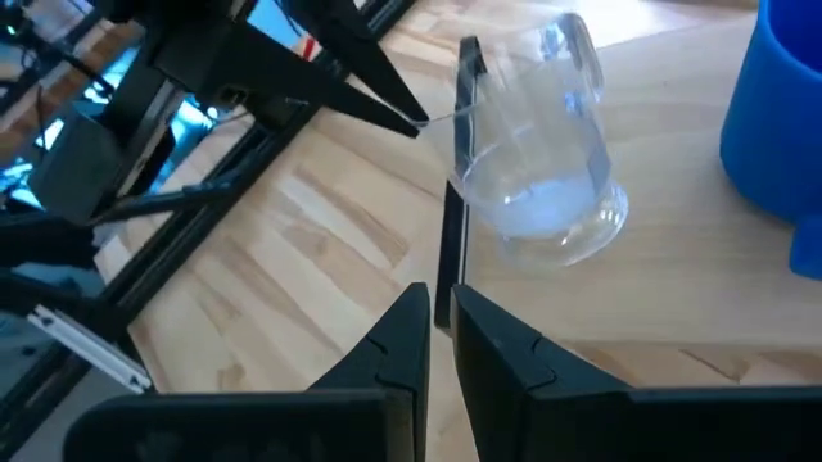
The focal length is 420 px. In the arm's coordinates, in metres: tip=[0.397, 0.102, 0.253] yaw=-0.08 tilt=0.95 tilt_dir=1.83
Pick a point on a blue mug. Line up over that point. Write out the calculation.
Blue mug: at (772, 130)
Going straight down, the gripper lands at: (566, 409)
Error right in the image: about 0.110 m
Error up in the image: about 0.072 m
Image right, in the arm's axes = (cos(yaw), sin(yaw)) = (cos(-0.08), sin(-0.08)) = (0.997, -0.080)
Image up, in the arm's axes = (-sin(yaw), cos(yaw)) = (0.080, 0.997)
Move = error right * image right + error up * image up = 0.110 * (0.997, -0.080) + 0.072 * (0.080, 0.997) = (0.115, 0.063) m
New position = tip + move = (0.397, 0.102) + (0.115, 0.063) = (0.512, 0.165) m
Distance to move = sqrt(0.115^2 + 0.063^2) = 0.131 m
Lined up to begin with (within 0.02 m)? 0.131 >= 0.02, so no
